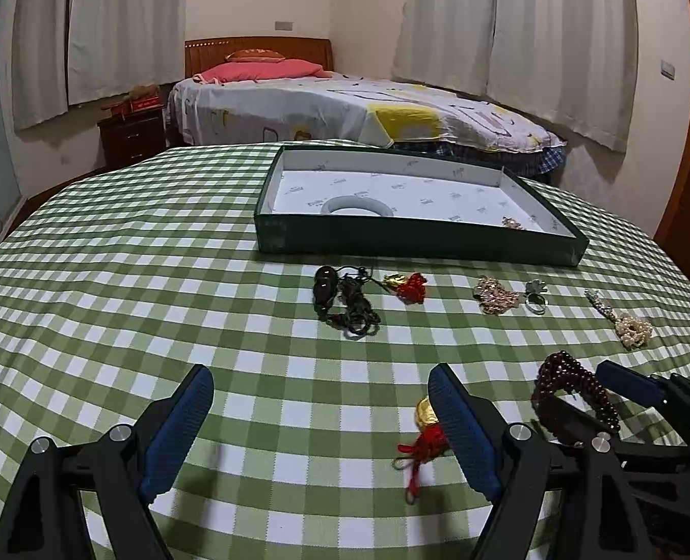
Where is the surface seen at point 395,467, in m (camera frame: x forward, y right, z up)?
(0.120, 0.023, -0.082)

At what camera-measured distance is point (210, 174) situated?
0.38m

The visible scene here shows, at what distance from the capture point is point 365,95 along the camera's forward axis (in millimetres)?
719

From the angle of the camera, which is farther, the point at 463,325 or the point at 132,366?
the point at 463,325

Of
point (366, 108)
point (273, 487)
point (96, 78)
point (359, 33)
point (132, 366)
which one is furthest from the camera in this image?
point (359, 33)

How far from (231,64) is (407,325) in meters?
2.25

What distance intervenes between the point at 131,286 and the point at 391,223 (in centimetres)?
19.9

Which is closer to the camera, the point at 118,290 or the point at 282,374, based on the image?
the point at 282,374

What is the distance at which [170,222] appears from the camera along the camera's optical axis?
0.27 metres

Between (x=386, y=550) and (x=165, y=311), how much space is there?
0.18m

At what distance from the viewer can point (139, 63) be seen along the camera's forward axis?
4.640ft

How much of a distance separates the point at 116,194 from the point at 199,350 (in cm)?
32.3

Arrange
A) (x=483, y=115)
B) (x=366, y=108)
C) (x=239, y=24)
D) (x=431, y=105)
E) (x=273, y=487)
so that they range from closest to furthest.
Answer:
1. (x=273, y=487)
2. (x=366, y=108)
3. (x=431, y=105)
4. (x=483, y=115)
5. (x=239, y=24)

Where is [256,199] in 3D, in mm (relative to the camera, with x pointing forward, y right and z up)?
(312, -92, 85)

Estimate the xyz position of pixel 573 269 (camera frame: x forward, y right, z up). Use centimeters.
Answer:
(26.6, 24.0, 1.2)

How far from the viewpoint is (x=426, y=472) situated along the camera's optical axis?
11.7 cm

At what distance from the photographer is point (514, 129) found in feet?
3.48

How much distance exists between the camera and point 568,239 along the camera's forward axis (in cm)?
24.3

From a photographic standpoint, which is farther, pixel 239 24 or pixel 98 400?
pixel 239 24

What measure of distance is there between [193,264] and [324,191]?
17.3cm

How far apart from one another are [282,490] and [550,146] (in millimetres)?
1671

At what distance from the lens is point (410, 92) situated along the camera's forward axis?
3.685 feet

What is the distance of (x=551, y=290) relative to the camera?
0.23 meters
